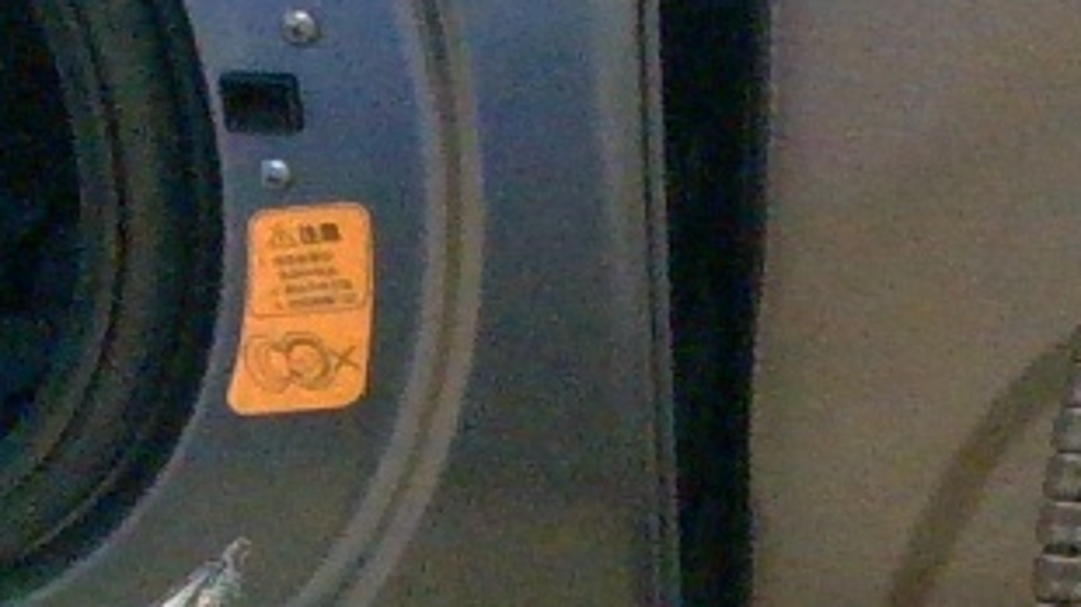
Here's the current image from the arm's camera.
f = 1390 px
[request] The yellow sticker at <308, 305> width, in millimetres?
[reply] Measured across, the yellow sticker at <308, 305> comes to 33 millimetres.
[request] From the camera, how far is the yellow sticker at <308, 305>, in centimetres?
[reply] The distance from the camera to the yellow sticker at <308, 305> is 34.4 centimetres.
